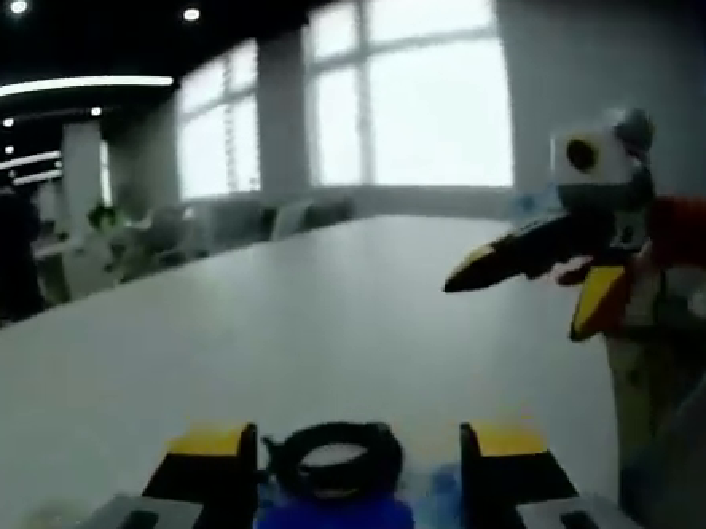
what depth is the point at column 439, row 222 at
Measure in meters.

I'd say 1.689 m.

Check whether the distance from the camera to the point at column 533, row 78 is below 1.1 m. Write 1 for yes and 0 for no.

0

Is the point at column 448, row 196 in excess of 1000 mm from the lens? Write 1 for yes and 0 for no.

1

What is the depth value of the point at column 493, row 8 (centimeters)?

I'd estimate 176.0 cm.

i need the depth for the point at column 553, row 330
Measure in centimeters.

It's 46.6 cm away.

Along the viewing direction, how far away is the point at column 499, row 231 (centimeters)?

Close to 138.1 cm.

